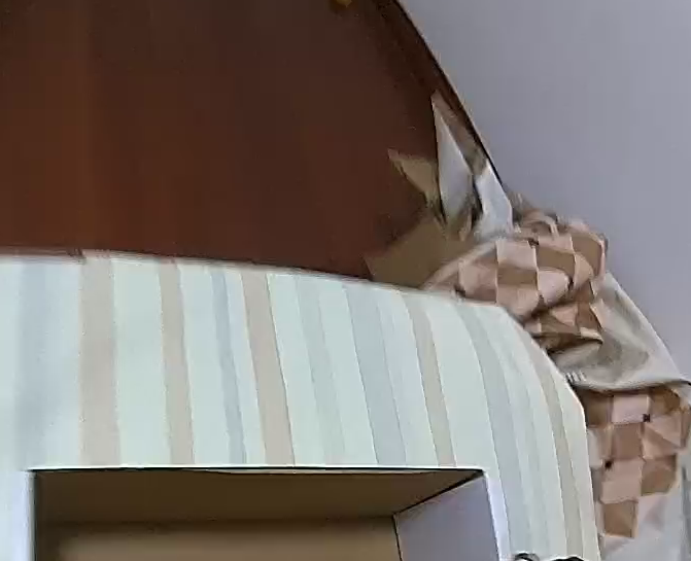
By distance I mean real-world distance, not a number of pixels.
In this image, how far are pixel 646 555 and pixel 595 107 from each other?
0.672m

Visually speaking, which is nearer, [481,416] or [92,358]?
[92,358]

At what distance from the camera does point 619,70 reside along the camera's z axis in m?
0.921

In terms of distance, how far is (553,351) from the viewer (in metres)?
0.737

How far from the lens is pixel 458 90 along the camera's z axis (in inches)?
51.44

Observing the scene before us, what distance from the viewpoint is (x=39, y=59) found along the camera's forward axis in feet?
3.196

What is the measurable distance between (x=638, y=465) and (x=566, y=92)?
2.072 feet

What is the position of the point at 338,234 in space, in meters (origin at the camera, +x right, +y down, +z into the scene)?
(-0.010, -0.074, 1.019)

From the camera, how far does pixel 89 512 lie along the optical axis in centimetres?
20.0

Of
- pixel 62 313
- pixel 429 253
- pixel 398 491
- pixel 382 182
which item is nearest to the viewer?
pixel 398 491

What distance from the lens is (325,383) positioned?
1.002 ft

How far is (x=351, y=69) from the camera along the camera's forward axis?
1341mm

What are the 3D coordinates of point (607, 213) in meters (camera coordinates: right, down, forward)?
(0.418, -0.128, 0.951)

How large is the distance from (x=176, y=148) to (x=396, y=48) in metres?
0.747

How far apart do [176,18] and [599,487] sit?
111.8 cm

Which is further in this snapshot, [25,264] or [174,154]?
[174,154]

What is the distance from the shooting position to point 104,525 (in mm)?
217

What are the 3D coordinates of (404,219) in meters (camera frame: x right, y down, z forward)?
(0.105, -0.109, 1.119)

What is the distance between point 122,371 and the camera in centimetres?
26.0

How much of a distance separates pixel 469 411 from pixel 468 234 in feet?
1.695

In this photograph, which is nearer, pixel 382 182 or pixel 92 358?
pixel 92 358

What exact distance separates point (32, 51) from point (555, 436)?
3.392 feet

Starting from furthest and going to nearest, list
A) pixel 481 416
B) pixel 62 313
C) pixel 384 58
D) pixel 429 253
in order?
pixel 384 58, pixel 429 253, pixel 481 416, pixel 62 313
